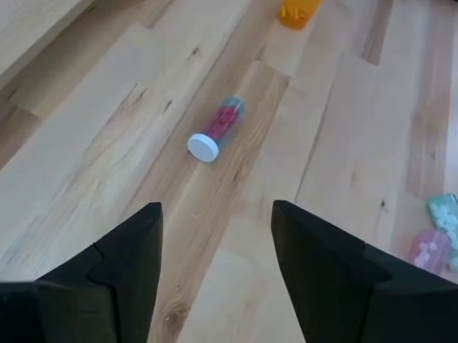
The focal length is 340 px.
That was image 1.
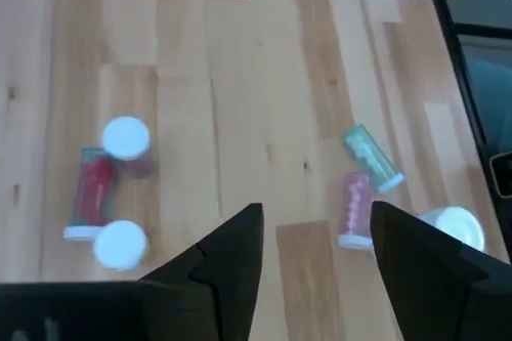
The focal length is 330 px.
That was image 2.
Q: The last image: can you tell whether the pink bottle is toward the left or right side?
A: right
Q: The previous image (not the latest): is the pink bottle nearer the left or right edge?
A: right
